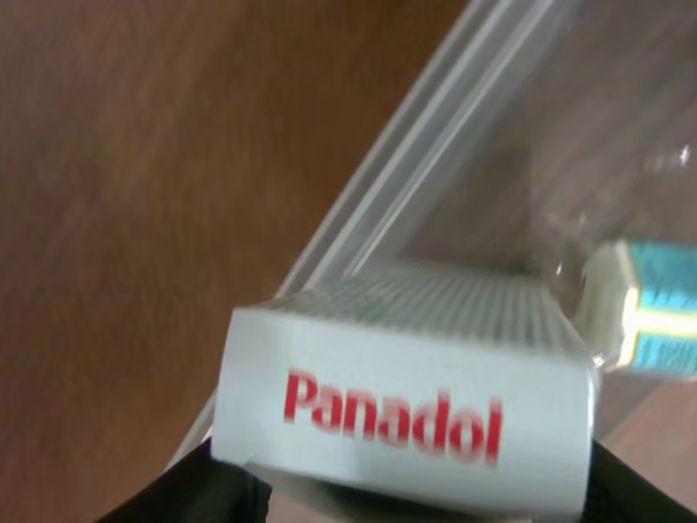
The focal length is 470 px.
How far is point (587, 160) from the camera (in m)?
0.173
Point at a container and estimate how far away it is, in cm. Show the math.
Location: (689, 314)
Endpoints: (680, 378), (695, 248)
Size in pixels = sqrt((695 - 680)^2 + (378 - 248)^2) = 131 px
Physical size: about 4.0 cm
Distance = focal length * physical size / size in pixels = 470 * 4.0 / 131 = 14.4 cm
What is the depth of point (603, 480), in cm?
6.3
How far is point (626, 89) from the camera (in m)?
0.166
